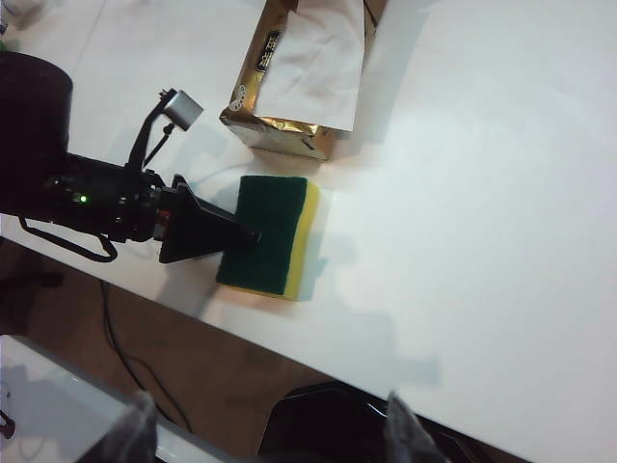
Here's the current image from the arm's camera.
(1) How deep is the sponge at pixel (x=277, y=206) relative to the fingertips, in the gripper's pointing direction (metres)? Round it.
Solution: It's 0.27 m.
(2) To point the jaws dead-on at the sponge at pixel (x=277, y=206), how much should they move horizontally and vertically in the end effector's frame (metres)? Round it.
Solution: It's 0.03 m left and 0.10 m down.
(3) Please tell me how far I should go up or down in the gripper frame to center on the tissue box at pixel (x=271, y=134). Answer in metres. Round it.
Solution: It's 0.05 m down in the gripper's frame.
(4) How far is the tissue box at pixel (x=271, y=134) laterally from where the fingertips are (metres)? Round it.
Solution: That's 0.04 m left.
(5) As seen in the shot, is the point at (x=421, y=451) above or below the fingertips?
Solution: In the shot, the point at (x=421, y=451) is below the fingertips.
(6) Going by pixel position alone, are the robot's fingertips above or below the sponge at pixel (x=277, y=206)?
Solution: The robot's fingertips appear below the sponge at pixel (x=277, y=206) in the image.
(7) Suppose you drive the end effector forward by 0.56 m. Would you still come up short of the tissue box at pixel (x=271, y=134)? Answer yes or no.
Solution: No.
